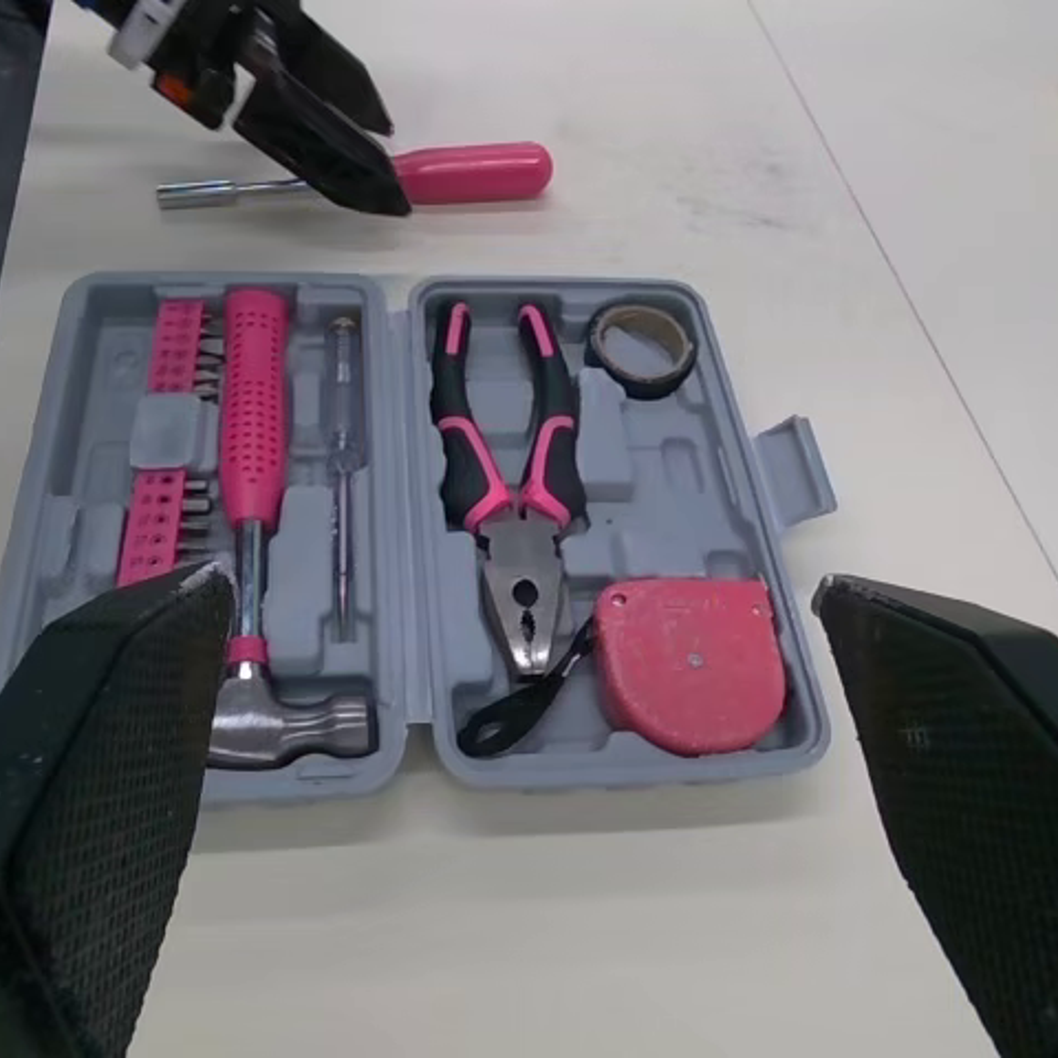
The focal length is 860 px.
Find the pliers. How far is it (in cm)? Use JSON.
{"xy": [516, 530], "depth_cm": 28.4}
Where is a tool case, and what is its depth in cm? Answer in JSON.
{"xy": [693, 497], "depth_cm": 30.3}
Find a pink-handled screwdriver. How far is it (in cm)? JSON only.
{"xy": [488, 170], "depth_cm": 38.0}
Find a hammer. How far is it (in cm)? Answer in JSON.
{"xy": [256, 728], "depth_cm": 24.5}
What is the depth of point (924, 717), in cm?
7.9
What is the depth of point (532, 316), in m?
0.33
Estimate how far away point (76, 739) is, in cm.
6.2
